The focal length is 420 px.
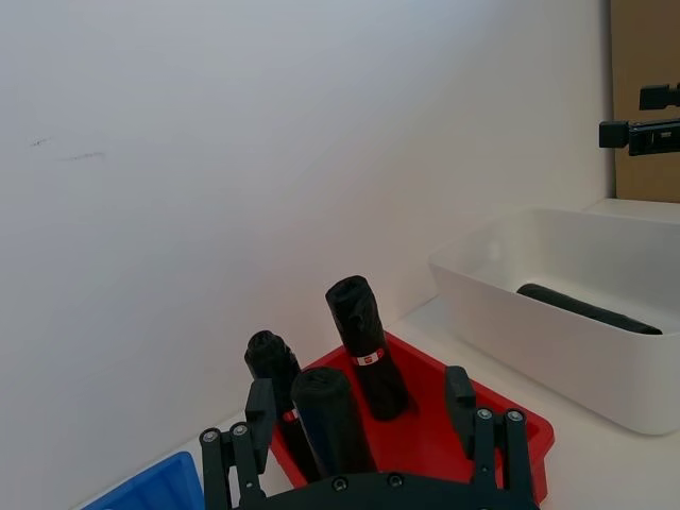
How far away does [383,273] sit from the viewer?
0.61 metres

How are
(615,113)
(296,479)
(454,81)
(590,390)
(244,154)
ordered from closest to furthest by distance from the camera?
(296,479) < (590,390) < (244,154) < (454,81) < (615,113)

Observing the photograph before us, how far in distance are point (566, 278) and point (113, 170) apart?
0.58m

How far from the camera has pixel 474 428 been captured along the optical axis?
15.3 cm

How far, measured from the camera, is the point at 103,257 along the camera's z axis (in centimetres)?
43.5

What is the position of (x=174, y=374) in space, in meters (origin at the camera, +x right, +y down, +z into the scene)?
(-0.197, 0.148, 0.492)

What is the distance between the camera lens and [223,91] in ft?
1.52

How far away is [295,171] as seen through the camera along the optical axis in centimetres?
52.0

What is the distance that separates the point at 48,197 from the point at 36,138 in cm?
5.5

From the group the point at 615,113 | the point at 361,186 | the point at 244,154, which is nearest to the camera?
the point at 244,154

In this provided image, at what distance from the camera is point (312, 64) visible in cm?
50.6

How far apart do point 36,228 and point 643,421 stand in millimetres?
572

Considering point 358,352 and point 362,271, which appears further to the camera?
point 362,271

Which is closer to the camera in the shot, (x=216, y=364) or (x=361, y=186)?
(x=216, y=364)

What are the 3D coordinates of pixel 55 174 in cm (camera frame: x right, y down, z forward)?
(-27.8, -7.2, 40.3)

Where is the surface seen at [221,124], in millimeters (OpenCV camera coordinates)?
(-135, -139, 469)

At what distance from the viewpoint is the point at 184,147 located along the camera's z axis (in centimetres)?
45.4

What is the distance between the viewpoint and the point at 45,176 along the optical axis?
39.9 centimetres

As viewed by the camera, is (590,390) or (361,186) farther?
(361,186)

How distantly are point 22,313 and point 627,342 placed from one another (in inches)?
21.20

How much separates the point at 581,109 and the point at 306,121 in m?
0.55

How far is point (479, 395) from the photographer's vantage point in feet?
1.19
